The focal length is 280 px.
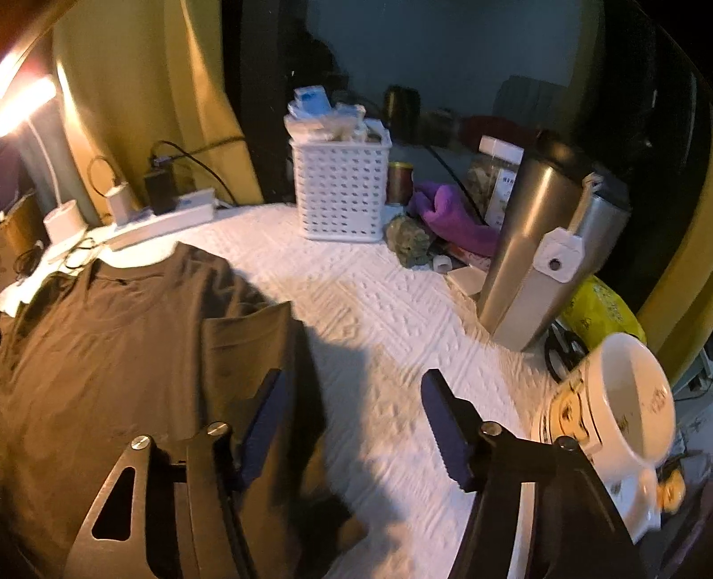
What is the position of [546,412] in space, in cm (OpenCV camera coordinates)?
(13.4, 7.6, 14.7)

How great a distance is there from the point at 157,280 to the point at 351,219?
22.8cm

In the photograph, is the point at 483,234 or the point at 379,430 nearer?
the point at 379,430

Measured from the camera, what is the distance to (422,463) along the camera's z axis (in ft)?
0.479

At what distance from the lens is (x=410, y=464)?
0.479ft

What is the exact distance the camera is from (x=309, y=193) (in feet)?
0.871

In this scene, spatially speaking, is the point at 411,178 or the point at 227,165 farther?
the point at 411,178

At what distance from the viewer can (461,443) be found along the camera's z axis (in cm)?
6.8

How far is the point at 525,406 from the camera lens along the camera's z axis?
169mm

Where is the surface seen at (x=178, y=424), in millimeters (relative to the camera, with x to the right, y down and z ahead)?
(-119, 82, 145)

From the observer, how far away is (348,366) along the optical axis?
196 mm

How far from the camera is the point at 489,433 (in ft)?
0.226

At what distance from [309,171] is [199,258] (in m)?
0.142

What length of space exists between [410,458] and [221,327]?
0.161 meters

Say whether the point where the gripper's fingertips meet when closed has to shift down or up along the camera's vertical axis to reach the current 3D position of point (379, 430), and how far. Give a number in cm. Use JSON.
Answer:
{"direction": "down", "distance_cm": 4.5}

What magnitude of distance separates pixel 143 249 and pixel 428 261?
37.1 cm

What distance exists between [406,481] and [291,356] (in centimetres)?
10.6

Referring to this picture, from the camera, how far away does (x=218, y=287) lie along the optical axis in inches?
9.02

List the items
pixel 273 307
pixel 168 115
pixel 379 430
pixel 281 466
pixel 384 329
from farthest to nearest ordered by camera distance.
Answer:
pixel 168 115 → pixel 384 329 → pixel 273 307 → pixel 379 430 → pixel 281 466

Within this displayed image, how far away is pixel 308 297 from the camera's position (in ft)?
0.798

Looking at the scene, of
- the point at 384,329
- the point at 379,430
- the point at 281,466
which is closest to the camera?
the point at 281,466

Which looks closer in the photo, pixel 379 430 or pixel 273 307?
pixel 379 430

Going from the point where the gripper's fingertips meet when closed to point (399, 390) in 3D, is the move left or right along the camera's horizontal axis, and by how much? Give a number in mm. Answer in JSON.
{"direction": "right", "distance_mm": 31}

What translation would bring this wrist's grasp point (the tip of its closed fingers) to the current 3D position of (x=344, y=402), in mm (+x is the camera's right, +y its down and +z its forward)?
(-8, 30, 47)

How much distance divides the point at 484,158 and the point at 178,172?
43.1 cm

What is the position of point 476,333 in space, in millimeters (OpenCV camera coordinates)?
(104, 26, 217)

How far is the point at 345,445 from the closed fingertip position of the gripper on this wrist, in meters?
0.059
